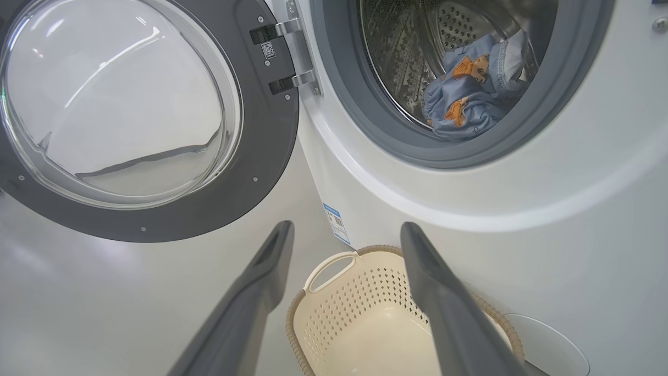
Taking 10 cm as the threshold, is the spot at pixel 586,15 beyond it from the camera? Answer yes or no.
yes
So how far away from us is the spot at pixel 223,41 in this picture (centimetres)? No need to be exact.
Close to 40 cm.
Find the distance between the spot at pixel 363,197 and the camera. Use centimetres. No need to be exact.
The camera is 50 cm from the spot at pixel 363,197.
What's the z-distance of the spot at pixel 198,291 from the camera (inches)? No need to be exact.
About 27 in from the camera.
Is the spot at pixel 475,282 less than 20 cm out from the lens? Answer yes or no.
no
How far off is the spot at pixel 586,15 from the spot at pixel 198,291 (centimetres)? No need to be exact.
Looks like 83 cm.
